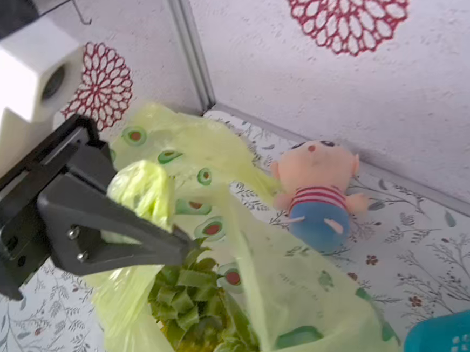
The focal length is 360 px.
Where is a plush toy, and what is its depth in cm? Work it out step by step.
Position in the image: (315, 170)
Endpoints: (307, 142), (333, 250)
Apparent span = sqrt((333 - 307)^2 + (250 - 142)^2) = 111 px
Real span ≈ 15.8 cm
Depth = focal length * real span / apparent span = 360 * 15.8 / 111 = 51.2 cm
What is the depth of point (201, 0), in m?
0.742
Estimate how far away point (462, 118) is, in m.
0.497
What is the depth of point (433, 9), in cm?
44.4
